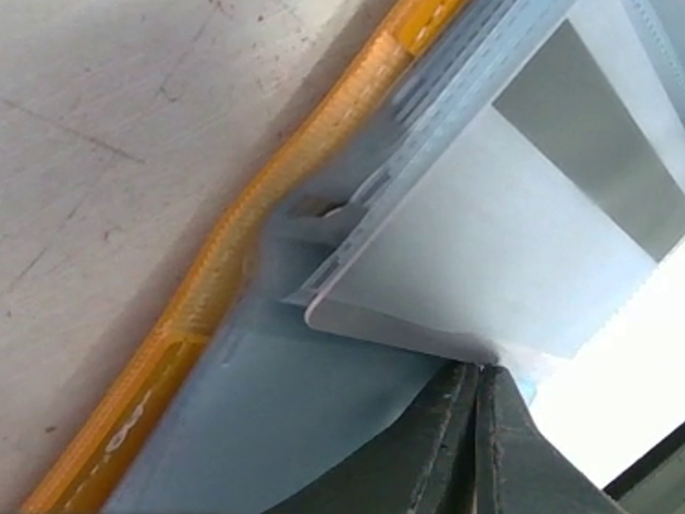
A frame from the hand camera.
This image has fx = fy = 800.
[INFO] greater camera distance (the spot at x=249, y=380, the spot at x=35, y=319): The spot at x=249, y=380.
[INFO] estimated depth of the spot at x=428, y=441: 10 cm.
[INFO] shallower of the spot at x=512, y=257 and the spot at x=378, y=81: The spot at x=378, y=81.
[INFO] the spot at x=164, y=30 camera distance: 8 cm.
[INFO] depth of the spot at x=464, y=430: 12 cm.
